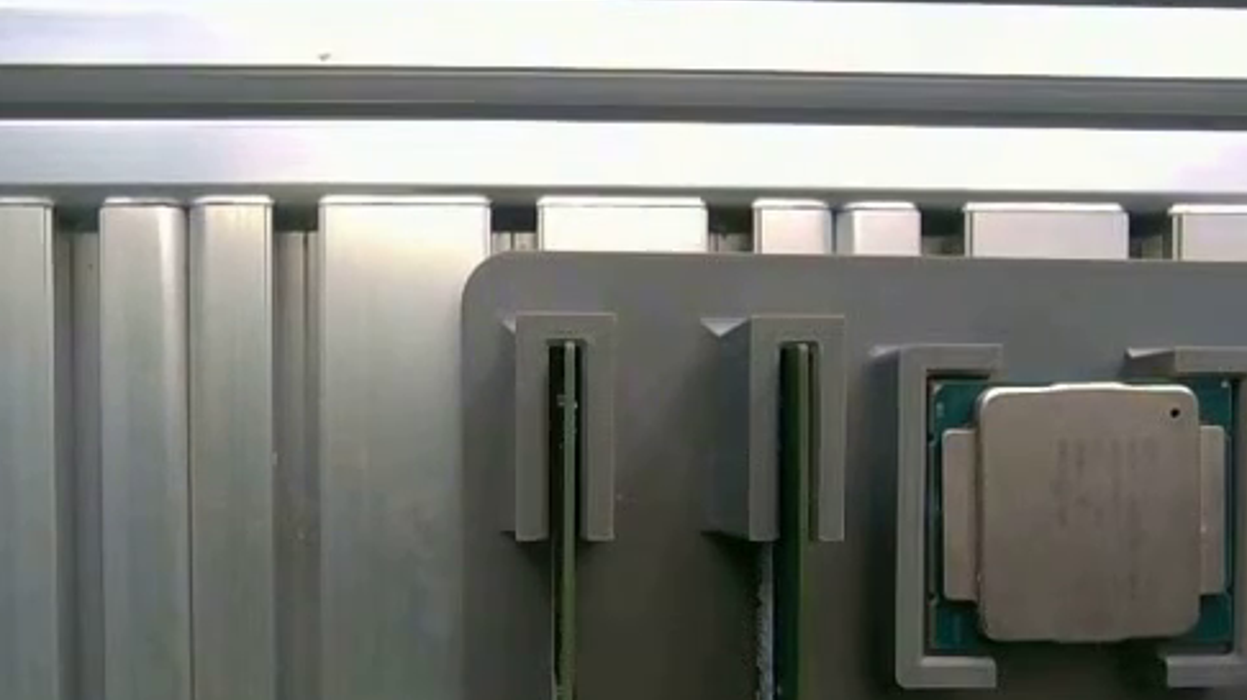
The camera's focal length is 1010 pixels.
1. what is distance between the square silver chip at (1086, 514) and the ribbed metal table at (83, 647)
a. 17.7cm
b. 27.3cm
a
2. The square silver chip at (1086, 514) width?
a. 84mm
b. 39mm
b
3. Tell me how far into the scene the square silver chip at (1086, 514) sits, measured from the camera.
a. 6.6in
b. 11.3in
a
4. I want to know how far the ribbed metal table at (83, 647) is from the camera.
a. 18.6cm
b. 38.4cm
a
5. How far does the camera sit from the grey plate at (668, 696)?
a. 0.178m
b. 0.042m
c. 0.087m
a
